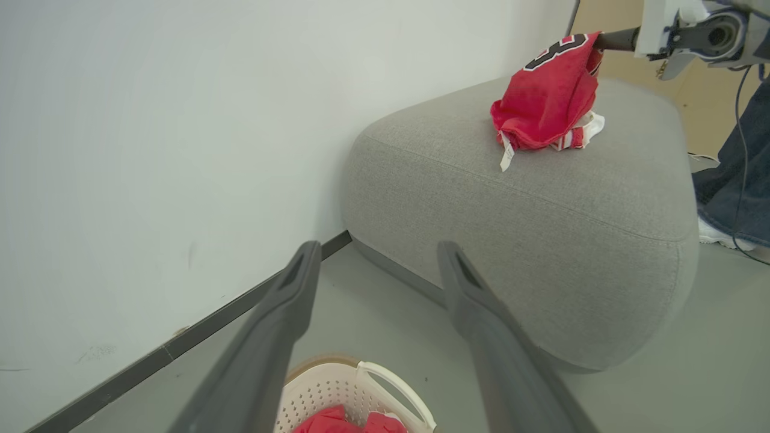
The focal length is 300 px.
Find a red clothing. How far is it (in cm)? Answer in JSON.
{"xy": [549, 97], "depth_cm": 38.7}
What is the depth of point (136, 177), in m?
0.365
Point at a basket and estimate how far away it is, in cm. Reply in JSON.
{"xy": [332, 380], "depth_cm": 38.5}
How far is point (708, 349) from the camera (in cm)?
57.4
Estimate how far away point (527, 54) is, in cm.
122.4
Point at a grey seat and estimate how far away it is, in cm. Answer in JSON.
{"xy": [573, 226], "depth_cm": 36.7}
